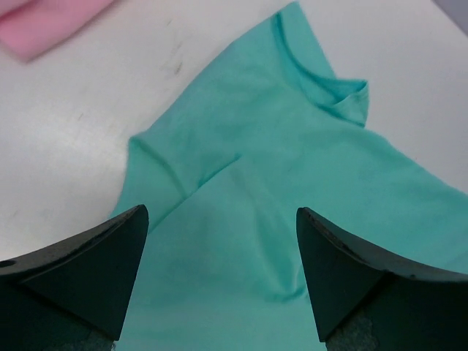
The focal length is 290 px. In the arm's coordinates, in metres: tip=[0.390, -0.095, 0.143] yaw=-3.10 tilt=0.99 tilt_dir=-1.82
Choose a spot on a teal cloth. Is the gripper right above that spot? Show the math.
Teal cloth: pixel (264, 139)
Spot straight below the gripper: (174, 202)
Gap right in the image: about 0.091 m
Gap up in the image: about 0.064 m
Image right, in the arm's axes = (cos(yaw), sin(yaw)) = (cos(-3.10), sin(-3.10)) = (-0.999, -0.042)
Image up, in the arm's axes = (-sin(yaw), cos(yaw)) = (0.042, -0.999)
Move = gap right * image right + gap up * image up = 0.091 * (-0.999, -0.042) + 0.064 * (0.042, -0.999) = (-0.088, -0.068) m
New position = tip + move = (0.390, -0.095) + (-0.088, -0.068) = (0.302, -0.163) m
Distance to move = sqrt((-0.088)^2 + (-0.068)^2) = 0.111 m
Lined up (within 0.02 m)? 0.111 >= 0.02, so no
